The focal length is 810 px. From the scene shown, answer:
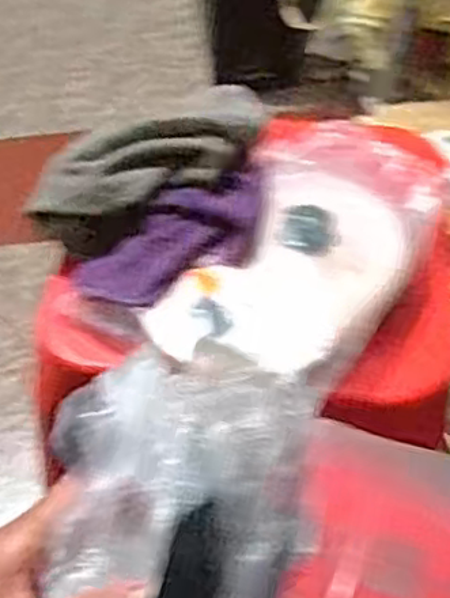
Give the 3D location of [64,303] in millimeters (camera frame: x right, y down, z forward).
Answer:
(-119, 4, 594)

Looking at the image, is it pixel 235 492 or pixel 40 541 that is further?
pixel 40 541

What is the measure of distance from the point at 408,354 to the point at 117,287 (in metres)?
0.206

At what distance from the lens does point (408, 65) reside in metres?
1.353

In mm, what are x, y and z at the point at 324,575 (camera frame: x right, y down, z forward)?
(34, 97, 280)

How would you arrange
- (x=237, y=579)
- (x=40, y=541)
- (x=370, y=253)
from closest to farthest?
(x=237, y=579), (x=40, y=541), (x=370, y=253)

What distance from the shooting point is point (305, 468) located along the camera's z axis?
306 millimetres

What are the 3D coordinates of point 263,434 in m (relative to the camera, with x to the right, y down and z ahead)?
(0.014, 0.051, 0.306)

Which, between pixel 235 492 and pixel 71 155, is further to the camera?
pixel 71 155

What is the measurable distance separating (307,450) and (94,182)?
0.339 meters

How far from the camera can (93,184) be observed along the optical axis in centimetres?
59.1

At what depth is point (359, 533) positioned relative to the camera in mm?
295

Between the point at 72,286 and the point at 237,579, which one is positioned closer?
the point at 237,579

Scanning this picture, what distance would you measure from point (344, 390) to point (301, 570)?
281 mm

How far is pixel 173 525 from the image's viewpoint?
0.940 ft

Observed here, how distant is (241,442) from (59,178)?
0.346 meters

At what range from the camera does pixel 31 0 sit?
1.950 meters

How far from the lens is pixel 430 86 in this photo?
1.394 meters

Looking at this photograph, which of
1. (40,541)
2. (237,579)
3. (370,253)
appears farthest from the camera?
(370,253)

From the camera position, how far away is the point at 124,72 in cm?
171.6

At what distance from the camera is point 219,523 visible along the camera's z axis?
0.291 metres

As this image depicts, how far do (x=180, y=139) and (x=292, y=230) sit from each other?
0.109 m
